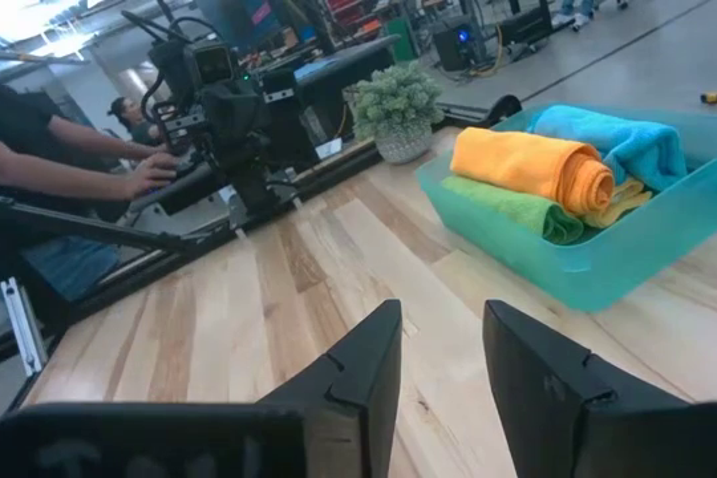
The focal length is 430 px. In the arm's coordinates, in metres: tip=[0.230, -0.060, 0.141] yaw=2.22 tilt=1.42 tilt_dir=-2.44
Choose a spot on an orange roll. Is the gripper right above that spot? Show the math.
Orange roll: at (533, 162)
Spot straight below the gripper: below the image
Offset right in the image ≈ 0.079 m
Offset up in the image ≈ 0.273 m
Image right, in the arm's axes = (cos(yaw), sin(yaw)) = (cos(2.22), sin(2.22)) = (-0.605, 0.797)
Image up, in the arm's axes = (-sin(yaw), cos(yaw)) = (-0.797, -0.605)
Move = offset right × image right + offset up × image up = 0.079 × (-0.605, 0.797) + 0.273 × (-0.797, -0.605) = (-0.265, -0.102) m
Goal = tip + move = (0.230, -0.060) + (-0.265, -0.102) = (-0.035, -0.162) m
Distance to move = √((-0.265)² + (-0.102)²) = 0.284 m
Lined up (within 0.02 m)? 0.284 ≥ 0.02, so no
